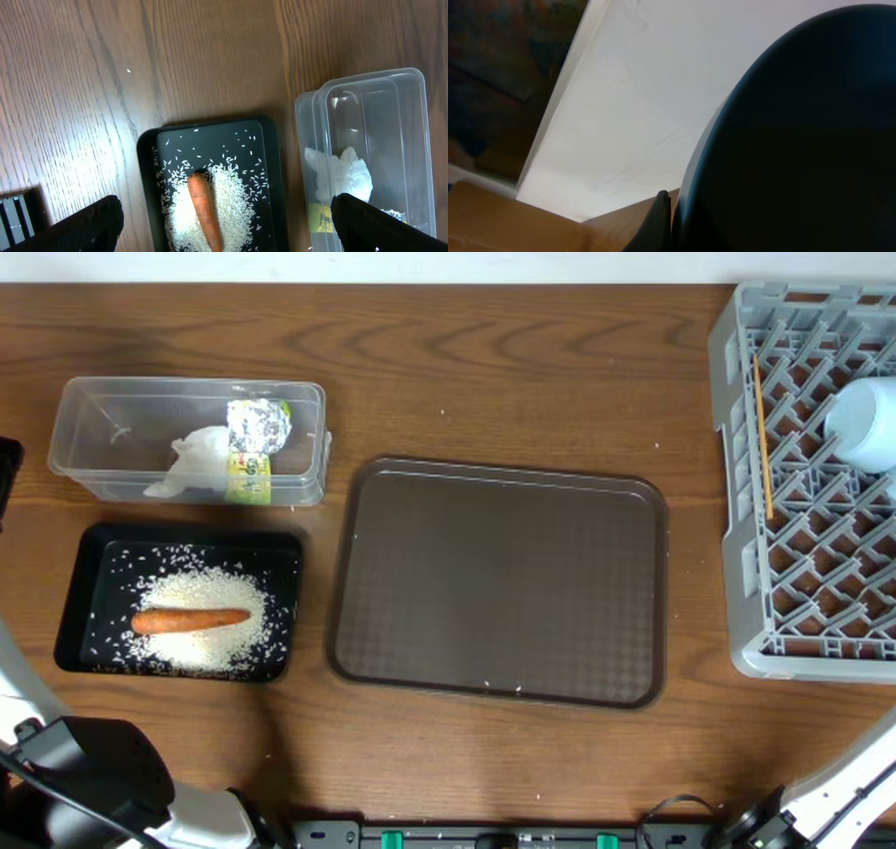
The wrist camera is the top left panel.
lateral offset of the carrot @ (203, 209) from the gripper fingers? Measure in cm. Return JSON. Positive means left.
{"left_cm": 3.0}

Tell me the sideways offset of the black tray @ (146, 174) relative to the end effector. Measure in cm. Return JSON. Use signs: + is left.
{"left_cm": 11.1}

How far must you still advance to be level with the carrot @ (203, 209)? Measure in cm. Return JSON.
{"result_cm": 16.6}

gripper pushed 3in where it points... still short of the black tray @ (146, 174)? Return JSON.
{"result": true}

